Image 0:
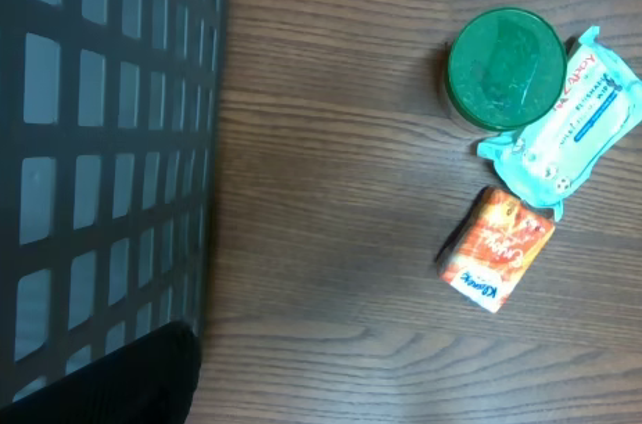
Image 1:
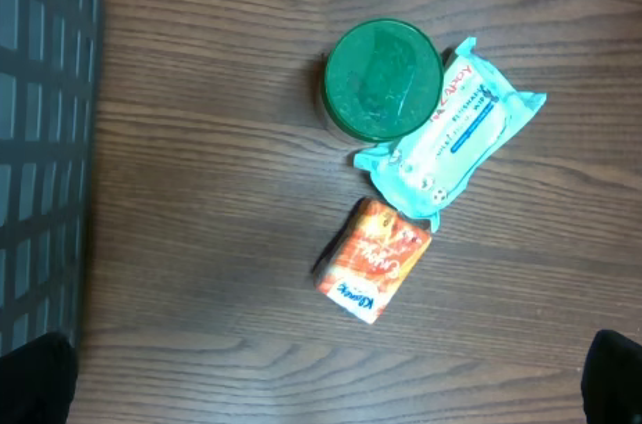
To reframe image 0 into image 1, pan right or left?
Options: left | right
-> right
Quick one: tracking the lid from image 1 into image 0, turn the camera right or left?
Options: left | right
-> right
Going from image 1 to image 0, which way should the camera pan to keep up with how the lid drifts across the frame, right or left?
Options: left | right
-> right
